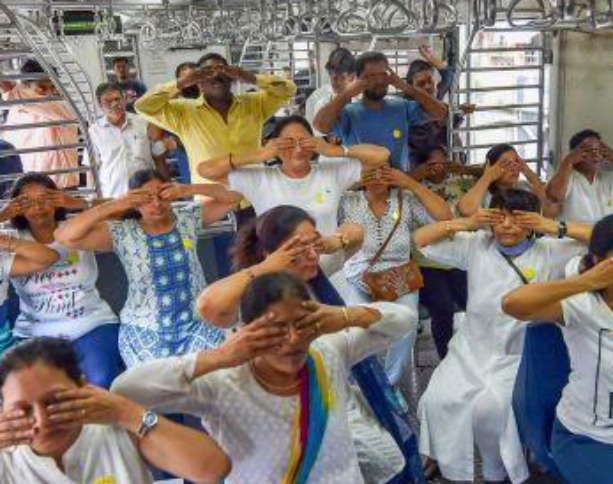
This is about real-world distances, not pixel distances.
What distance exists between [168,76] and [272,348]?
1458cm

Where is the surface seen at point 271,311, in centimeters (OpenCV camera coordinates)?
(-11, 22, 240)

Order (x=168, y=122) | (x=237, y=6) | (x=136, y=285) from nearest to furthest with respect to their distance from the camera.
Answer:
(x=136, y=285) → (x=168, y=122) → (x=237, y=6)

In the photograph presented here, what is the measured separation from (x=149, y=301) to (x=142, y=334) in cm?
17

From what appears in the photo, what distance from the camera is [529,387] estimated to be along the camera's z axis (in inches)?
127

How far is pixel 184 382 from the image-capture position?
2.42m

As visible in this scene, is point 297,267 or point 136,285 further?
point 136,285

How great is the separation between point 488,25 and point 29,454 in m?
2.57

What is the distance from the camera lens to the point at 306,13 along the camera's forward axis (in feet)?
19.3

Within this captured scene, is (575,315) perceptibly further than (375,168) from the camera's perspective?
No

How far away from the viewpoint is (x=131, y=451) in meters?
2.29

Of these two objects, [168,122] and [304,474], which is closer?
[304,474]

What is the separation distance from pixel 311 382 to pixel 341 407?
0.52ft

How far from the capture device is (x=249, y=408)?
2.44 metres

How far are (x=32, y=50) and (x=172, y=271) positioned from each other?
61.3 inches

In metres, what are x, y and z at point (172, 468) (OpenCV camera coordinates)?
(-0.38, 0.65, 2.23)

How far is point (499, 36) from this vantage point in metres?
9.14

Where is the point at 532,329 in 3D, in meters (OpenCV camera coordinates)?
(0.96, 0.37, 3.16)

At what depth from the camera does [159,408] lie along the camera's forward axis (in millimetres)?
2438

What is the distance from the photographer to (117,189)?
657cm

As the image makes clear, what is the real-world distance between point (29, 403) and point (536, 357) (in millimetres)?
2016

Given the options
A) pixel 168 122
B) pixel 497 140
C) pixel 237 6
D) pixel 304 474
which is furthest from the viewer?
pixel 497 140

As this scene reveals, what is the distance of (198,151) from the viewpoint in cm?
539
